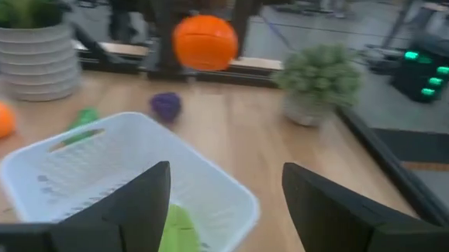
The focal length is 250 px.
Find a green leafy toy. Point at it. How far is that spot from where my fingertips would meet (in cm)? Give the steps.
Where the fingertips would meet: at (224, 179), depth ≈ 10.9 cm
Green leafy toy: at (319, 76), depth ≈ 41.0 cm
Ahead = object depth - fingertip depth = 41.0 - 10.9 = 30.1 cm
Right of the fingertips ≈ 18.5 cm
Down from the fingertips ≈ -11.8 cm
Total distance = √(ahead² + right² + down²) = √(30.1² + 18.5² + (-11.8)²) = 37.2 cm
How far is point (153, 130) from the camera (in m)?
0.295
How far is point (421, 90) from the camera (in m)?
2.765
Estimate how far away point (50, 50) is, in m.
0.413
